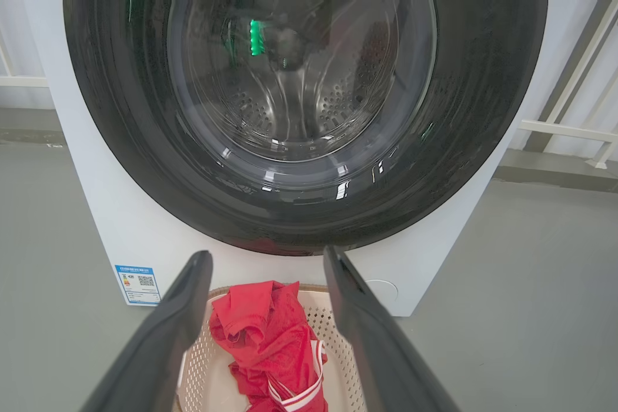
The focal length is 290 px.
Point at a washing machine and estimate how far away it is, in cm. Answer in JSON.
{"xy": [289, 127], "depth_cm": 36.5}
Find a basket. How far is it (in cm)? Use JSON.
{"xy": [213, 403], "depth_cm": 42.9}
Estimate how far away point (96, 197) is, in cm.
39.1
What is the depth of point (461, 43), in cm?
27.2
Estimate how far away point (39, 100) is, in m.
1.029
